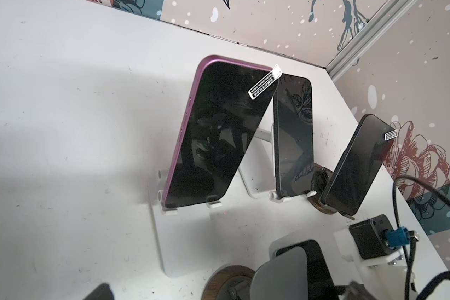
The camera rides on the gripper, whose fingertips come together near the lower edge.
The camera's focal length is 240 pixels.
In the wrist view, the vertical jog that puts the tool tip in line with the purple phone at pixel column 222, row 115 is thirty millimetres up.
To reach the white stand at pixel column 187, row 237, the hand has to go left.
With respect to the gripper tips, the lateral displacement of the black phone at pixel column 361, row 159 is two hundred thirteen millimetres to the right.
